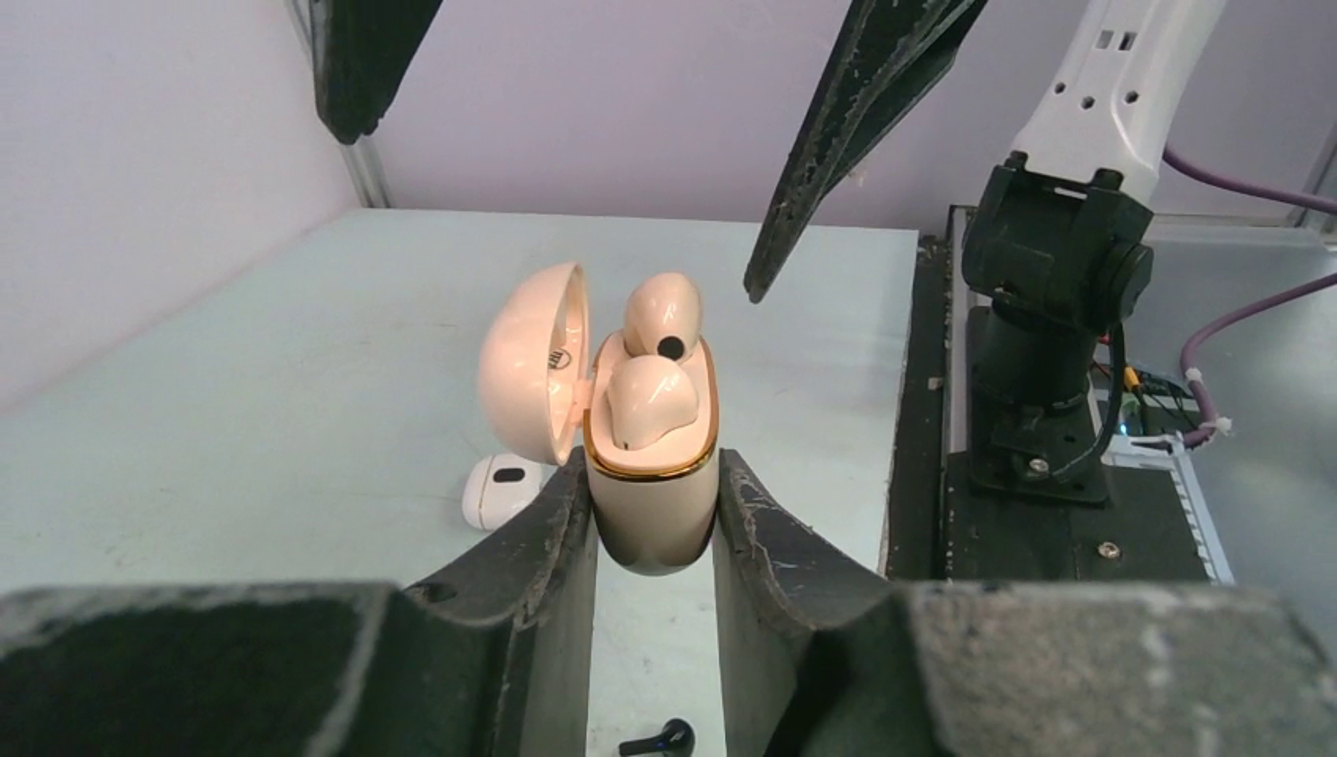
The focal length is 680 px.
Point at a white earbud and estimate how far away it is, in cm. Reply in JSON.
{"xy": [651, 393], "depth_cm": 10.8}
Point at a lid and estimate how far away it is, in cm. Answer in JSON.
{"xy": [536, 346], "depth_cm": 10.3}
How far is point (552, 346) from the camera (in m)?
0.11
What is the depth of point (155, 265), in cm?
66.2
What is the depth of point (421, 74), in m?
0.79
